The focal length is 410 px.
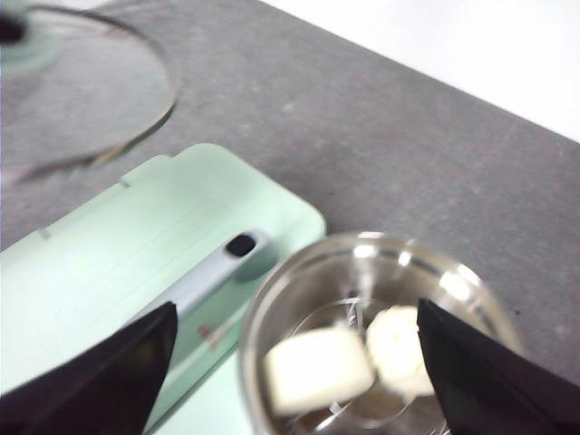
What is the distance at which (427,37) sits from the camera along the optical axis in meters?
0.600

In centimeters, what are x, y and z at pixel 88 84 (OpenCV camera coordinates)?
(-14.5, -9.2, 28.6)

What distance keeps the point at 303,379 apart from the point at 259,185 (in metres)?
0.183

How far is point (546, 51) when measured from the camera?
1.684 ft

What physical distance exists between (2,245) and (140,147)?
183 mm

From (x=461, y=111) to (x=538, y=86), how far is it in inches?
3.84

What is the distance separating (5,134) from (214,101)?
25.9cm

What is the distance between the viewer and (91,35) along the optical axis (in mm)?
259

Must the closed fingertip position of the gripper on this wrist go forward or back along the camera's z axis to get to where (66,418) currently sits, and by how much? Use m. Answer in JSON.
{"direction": "back", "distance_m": 0.050}

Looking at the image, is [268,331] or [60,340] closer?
[268,331]

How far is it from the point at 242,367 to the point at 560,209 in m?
0.427

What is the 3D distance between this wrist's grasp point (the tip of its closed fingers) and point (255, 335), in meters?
0.120

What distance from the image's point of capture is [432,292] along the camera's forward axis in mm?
257

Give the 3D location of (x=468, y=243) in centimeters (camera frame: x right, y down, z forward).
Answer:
(18.3, 2.9, 43.8)

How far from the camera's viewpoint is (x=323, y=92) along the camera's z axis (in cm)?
59.5

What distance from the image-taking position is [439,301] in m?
0.253

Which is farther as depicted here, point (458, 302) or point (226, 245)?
point (226, 245)

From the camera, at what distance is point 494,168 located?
1.670 feet

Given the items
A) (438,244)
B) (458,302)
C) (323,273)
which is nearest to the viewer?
(458,302)

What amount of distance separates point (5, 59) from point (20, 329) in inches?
6.81

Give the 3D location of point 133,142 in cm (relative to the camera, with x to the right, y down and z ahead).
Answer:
(-8.9, -4.0, 22.2)

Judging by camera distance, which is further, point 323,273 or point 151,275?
point 151,275

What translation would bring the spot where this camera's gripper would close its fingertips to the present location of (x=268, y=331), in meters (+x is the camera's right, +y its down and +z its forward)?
(-0.018, 0.039, 0.122)

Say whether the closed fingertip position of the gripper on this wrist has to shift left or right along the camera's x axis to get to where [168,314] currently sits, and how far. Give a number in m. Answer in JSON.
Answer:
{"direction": "left", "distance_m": 0.037}

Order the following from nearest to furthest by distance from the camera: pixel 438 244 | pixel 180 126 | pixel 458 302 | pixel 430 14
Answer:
1. pixel 458 302
2. pixel 438 244
3. pixel 180 126
4. pixel 430 14

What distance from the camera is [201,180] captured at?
363 mm

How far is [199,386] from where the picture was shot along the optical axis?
28.7 centimetres
